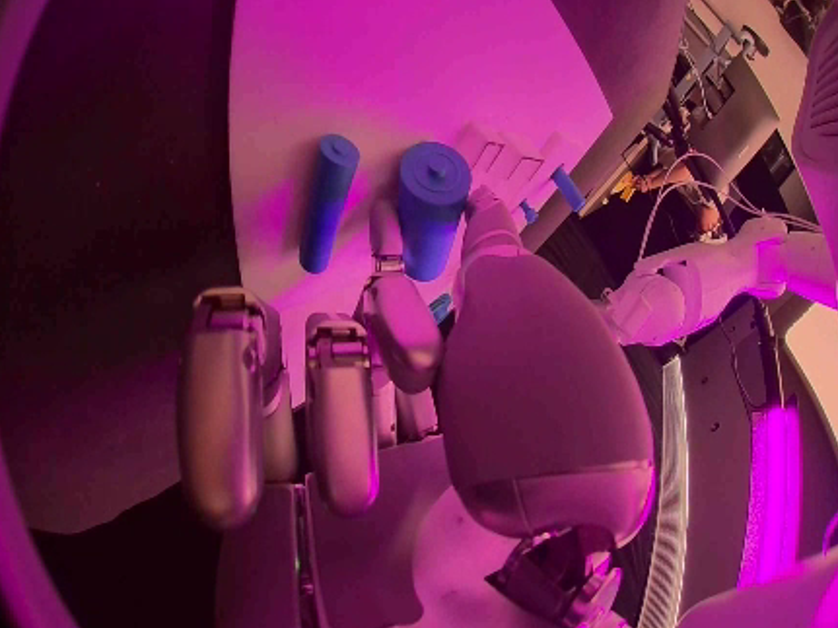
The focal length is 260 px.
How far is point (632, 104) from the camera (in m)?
0.30
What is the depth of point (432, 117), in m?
0.11
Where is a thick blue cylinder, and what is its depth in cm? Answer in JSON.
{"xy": [430, 207], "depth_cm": 10.8}
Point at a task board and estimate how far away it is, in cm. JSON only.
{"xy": [368, 16], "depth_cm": 5.9}
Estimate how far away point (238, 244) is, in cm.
8.5
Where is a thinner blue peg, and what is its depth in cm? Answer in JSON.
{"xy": [329, 199], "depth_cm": 8.4}
